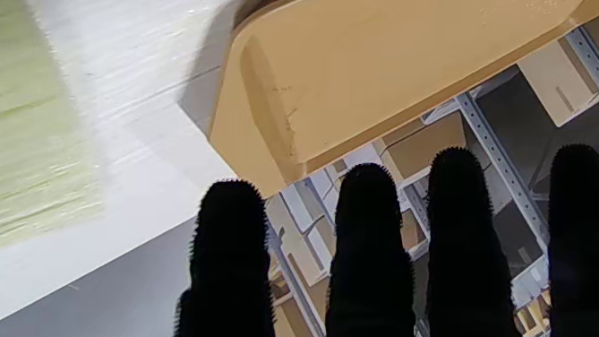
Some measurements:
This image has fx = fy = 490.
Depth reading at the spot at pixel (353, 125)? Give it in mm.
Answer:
I'd say 386 millimetres.
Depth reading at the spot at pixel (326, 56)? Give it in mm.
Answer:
I'd say 265 millimetres.
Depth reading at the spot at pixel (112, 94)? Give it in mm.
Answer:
I'd say 219 millimetres.
